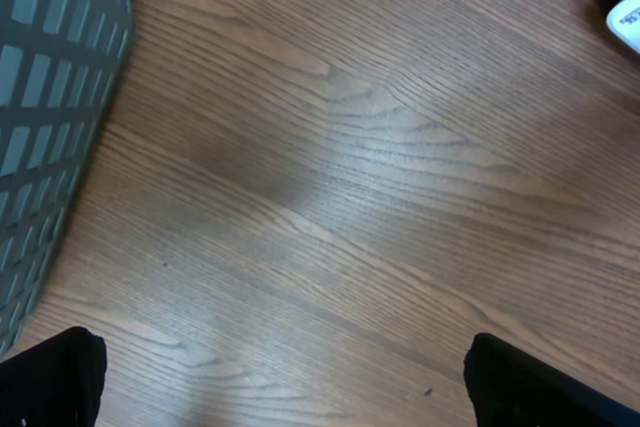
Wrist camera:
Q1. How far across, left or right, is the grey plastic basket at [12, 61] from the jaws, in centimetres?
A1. left by 11.3

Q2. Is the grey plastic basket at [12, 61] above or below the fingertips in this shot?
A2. above

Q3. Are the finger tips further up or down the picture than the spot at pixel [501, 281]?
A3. down

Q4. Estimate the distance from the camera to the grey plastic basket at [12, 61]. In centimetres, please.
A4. 16.0

